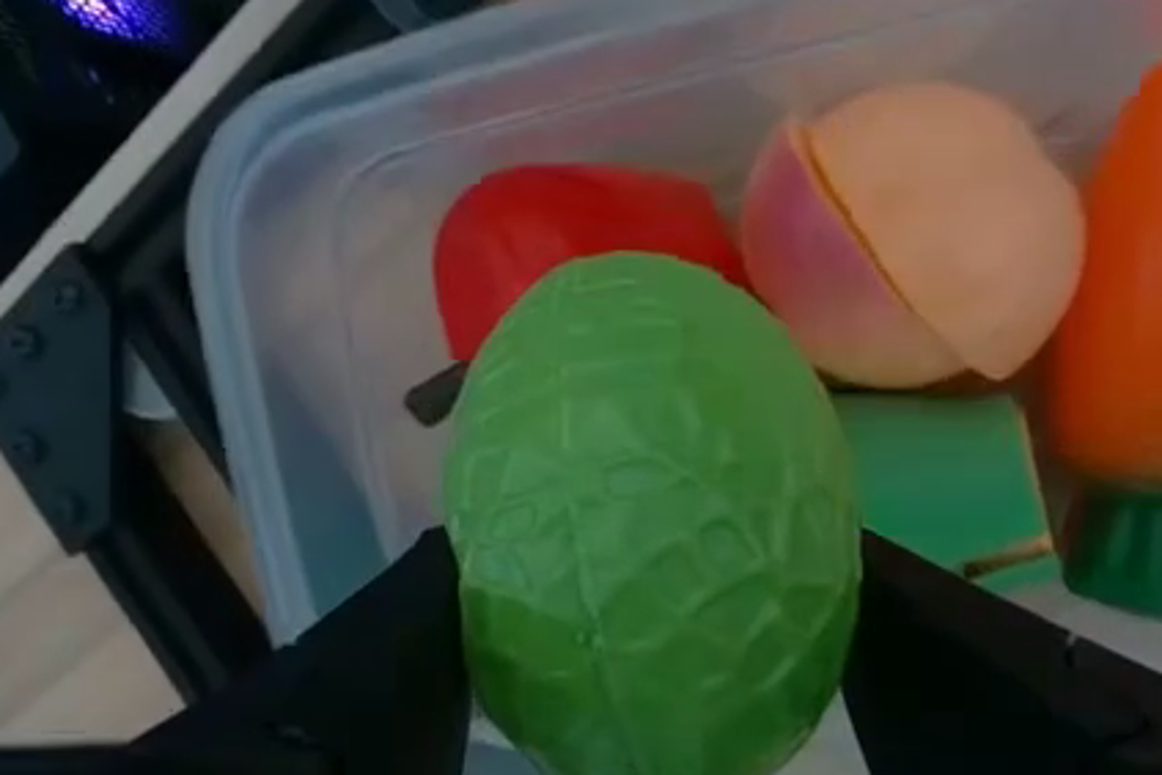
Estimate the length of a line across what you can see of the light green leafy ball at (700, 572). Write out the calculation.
Real size ≈ 3.9 cm
Opposite edges: (462, 608), (856, 549)
Apparent size = √((856 − 462)² + (608 − 549)²) = 398 px
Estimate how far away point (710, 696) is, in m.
0.08
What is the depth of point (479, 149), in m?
0.15
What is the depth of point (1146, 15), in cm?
15.8
